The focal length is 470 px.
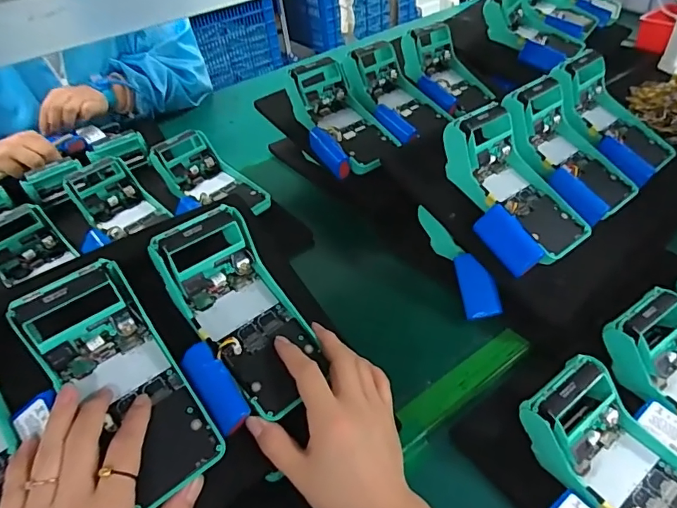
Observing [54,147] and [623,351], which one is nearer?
[623,351]

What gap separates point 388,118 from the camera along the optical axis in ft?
2.046

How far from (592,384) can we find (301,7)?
272.8 cm

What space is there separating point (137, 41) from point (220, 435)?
0.785 m

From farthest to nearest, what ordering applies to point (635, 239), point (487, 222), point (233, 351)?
point (635, 239)
point (487, 222)
point (233, 351)

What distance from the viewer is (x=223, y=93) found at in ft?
3.339

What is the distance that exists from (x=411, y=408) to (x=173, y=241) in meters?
0.247

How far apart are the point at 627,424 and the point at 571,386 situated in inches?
2.81

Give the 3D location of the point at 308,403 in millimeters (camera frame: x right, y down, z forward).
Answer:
(-23, 113, 359)

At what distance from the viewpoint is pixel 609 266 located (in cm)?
49.3

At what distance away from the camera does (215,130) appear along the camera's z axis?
0.886 m

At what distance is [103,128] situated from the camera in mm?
832

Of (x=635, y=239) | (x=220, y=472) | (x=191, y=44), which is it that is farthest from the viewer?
(x=191, y=44)

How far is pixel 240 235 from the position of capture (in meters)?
0.403

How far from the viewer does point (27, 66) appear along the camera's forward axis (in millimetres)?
817

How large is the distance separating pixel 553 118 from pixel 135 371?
0.515m

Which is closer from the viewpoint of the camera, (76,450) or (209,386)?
(76,450)

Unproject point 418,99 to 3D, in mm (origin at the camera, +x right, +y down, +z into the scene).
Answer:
(117, -225, 684)

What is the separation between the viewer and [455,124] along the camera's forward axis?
1.563 ft

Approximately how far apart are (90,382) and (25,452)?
6.0 centimetres

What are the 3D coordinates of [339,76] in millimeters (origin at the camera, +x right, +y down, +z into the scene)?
(2, -241, 644)

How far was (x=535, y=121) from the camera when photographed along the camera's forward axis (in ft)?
1.721

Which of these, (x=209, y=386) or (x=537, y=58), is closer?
(x=209, y=386)
